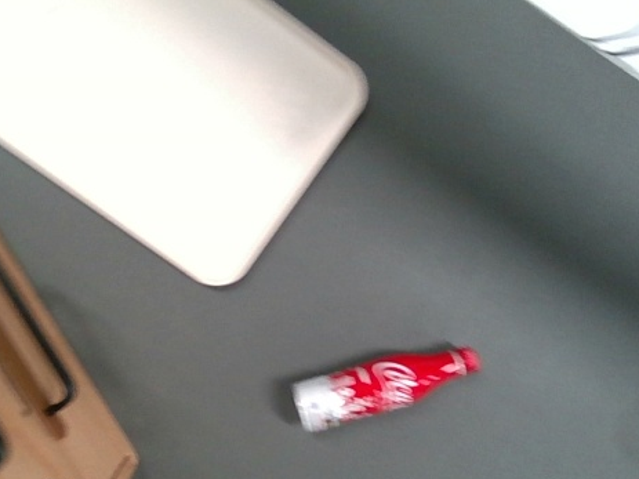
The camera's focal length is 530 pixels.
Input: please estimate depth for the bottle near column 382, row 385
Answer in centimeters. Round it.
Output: Approximately 53 centimeters.
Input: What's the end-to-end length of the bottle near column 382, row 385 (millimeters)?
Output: It comes to about 196 millimeters.
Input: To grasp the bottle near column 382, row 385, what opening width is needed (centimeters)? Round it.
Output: Something like 5 centimeters.
